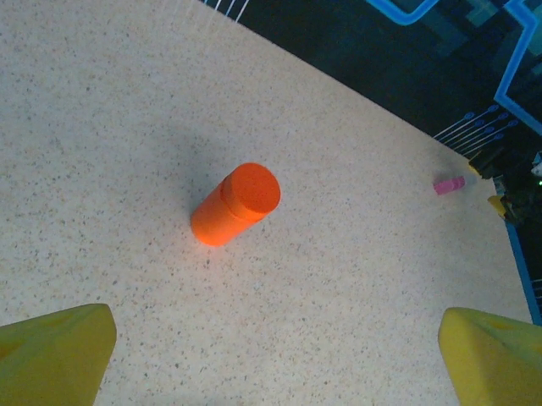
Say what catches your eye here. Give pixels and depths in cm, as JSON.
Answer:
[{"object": "pink-tinted vial", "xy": [449, 184], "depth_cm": 64.7}, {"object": "orange bottle", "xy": [235, 204], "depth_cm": 28.6}]

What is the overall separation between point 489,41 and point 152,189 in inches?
22.85

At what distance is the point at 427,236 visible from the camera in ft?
1.946

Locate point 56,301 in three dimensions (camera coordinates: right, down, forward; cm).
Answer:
(-18.3, 8.4, 27.8)

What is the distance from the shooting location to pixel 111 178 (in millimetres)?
341

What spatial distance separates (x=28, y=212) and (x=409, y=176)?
59.9cm

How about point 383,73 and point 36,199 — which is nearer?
point 36,199

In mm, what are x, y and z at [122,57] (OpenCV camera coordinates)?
(-183, -178, 402)

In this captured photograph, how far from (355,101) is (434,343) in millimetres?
441

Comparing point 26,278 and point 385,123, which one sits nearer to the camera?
point 26,278

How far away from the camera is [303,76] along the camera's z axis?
58.0 centimetres

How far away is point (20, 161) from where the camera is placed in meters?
0.303

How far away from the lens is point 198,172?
1.304 feet

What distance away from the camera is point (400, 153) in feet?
2.134

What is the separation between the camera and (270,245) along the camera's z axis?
0.411 m

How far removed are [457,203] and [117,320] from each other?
67.8 cm

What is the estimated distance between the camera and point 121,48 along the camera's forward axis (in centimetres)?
40.6

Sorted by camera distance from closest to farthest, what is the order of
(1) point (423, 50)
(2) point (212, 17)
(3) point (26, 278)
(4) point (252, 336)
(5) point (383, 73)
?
1. (3) point (26, 278)
2. (4) point (252, 336)
3. (2) point (212, 17)
4. (1) point (423, 50)
5. (5) point (383, 73)
